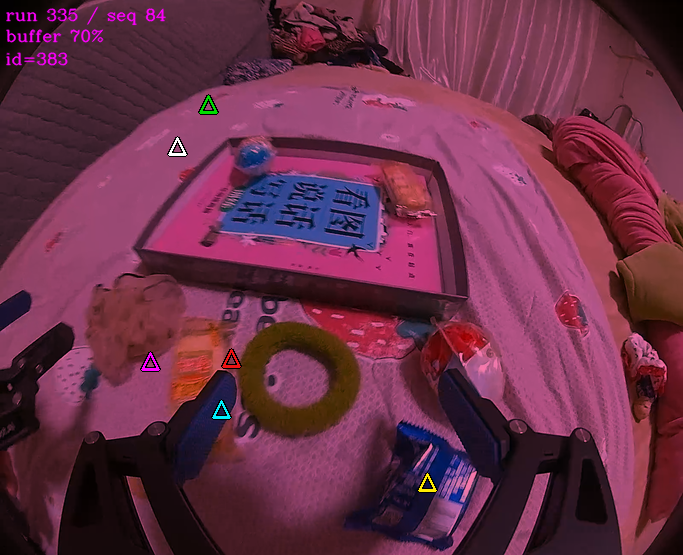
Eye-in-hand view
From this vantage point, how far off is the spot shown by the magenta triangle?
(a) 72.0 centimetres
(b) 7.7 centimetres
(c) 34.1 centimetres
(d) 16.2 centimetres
(d)
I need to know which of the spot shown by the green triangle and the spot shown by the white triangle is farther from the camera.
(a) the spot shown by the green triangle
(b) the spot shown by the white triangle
(a)
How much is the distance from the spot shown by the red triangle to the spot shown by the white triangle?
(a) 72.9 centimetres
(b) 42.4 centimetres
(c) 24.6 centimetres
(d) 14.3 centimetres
(b)
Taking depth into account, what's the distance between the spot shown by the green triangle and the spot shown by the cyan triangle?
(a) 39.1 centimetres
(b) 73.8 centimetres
(b)
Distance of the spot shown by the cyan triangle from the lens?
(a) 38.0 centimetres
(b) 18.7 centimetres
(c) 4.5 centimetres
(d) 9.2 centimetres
(d)
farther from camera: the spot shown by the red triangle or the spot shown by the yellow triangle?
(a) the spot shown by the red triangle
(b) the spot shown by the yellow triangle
(a)
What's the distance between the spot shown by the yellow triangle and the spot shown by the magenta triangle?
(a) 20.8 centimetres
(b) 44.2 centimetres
(a)
